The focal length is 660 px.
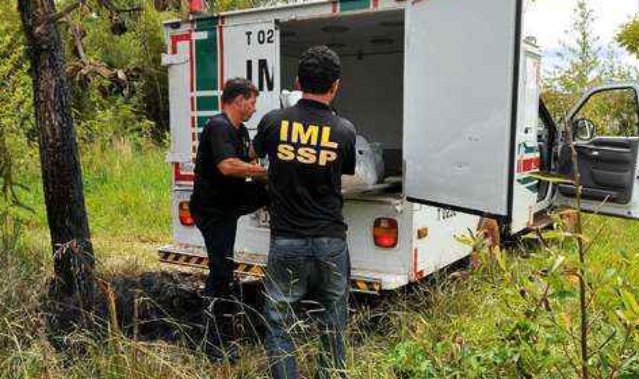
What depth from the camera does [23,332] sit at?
335 centimetres

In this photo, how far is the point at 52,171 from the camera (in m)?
4.19

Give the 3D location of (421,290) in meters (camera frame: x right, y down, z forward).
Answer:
(0.76, 0.75, 4.93)

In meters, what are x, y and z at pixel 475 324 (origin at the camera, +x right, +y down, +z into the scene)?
(0.94, 0.81, 3.98)

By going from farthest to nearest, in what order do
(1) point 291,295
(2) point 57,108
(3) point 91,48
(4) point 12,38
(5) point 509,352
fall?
1. (3) point 91,48
2. (4) point 12,38
3. (2) point 57,108
4. (1) point 291,295
5. (5) point 509,352

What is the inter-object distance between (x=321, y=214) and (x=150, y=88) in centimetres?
1477

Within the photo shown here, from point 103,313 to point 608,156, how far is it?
427 centimetres

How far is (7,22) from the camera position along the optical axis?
11.4 m

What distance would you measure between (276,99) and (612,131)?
7567 millimetres

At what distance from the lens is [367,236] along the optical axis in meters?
4.52

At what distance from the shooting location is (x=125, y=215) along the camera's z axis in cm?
810

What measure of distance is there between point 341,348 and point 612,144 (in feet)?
12.0

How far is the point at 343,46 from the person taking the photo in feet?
24.7

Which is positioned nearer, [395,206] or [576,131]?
[395,206]

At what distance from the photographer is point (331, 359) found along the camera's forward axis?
129 inches

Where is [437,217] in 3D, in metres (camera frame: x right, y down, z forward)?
(0.86, 0.20, 4.81)

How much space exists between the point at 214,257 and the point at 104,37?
12.7 meters

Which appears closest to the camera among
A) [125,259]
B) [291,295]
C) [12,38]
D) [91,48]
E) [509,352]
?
[509,352]

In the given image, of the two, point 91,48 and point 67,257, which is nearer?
point 67,257

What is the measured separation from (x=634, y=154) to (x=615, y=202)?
0.43 meters

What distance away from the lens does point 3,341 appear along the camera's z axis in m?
3.30

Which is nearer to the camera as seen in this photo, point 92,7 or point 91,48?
point 92,7

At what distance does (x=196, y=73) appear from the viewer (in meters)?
5.05
